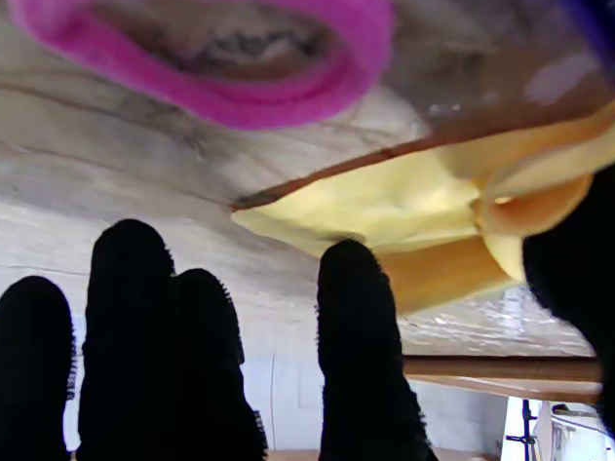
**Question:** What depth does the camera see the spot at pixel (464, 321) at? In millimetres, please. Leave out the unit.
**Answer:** 274

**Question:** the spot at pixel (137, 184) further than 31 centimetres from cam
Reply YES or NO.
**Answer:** NO

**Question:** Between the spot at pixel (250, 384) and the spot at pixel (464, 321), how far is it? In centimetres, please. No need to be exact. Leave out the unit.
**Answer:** 37

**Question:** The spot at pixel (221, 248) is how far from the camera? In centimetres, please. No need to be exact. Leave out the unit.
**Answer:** 18

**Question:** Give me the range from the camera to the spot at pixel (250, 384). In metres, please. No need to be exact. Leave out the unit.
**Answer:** 0.59

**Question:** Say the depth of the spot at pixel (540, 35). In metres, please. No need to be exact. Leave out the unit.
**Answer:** 0.07

